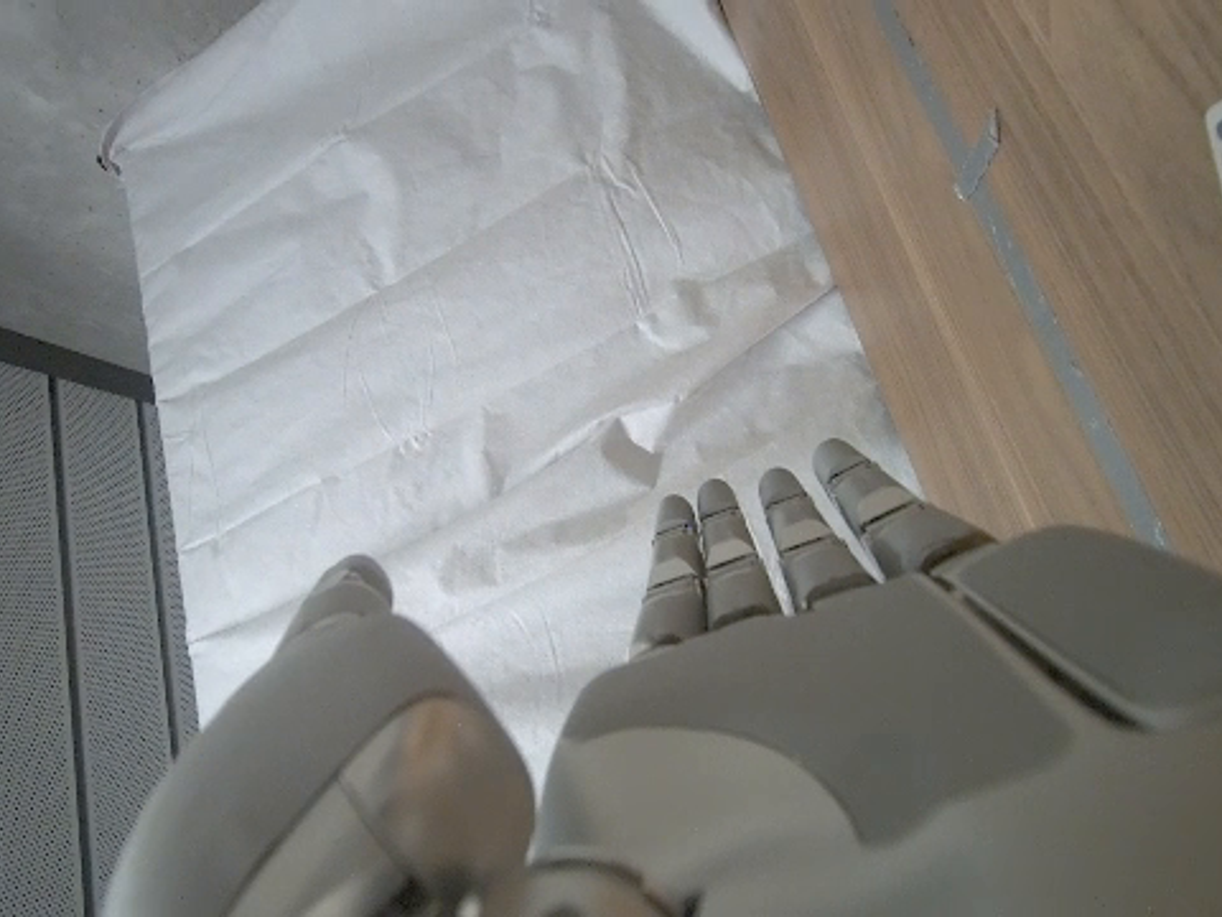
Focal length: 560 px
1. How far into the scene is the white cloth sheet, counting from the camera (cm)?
It's about 68.8 cm away.
